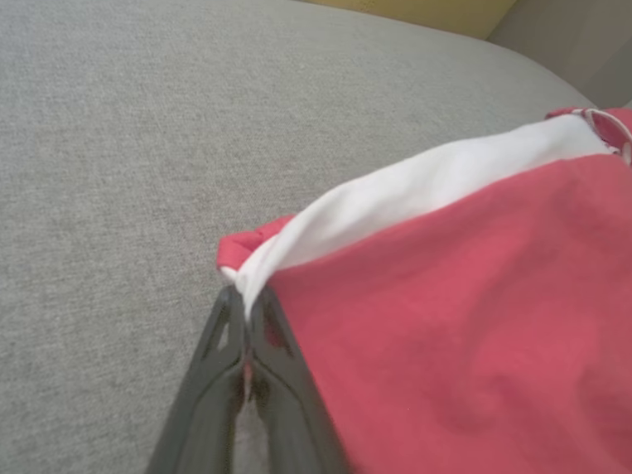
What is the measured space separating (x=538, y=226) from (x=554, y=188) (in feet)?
0.042

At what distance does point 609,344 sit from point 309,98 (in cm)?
17.4

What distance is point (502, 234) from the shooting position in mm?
128

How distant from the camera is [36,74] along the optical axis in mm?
155

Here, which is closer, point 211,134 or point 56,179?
point 56,179

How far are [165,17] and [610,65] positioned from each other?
2.202 feet

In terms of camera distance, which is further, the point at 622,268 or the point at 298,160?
the point at 298,160

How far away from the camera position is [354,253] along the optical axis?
114mm

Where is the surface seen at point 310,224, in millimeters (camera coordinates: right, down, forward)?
(-2, -3, 105)

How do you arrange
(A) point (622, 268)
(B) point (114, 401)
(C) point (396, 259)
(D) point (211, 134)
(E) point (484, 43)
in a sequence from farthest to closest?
(E) point (484, 43) > (D) point (211, 134) > (A) point (622, 268) > (C) point (396, 259) > (B) point (114, 401)

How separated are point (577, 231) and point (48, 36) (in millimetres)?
230

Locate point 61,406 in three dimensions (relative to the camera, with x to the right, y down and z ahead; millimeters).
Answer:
(-65, 44, 92)

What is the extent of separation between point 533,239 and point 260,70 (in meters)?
0.166

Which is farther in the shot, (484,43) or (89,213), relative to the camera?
(484,43)

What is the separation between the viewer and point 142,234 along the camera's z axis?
0.132 meters

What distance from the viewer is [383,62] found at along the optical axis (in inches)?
12.36

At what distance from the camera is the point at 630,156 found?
318mm

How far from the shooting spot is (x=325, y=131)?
8.53 inches

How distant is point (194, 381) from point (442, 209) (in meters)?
0.083

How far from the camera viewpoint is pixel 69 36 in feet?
0.596

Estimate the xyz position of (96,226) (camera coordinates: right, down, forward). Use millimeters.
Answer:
(-73, -4, 125)

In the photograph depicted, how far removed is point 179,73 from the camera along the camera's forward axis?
0.196 metres

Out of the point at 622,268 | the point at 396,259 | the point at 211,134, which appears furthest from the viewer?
the point at 211,134
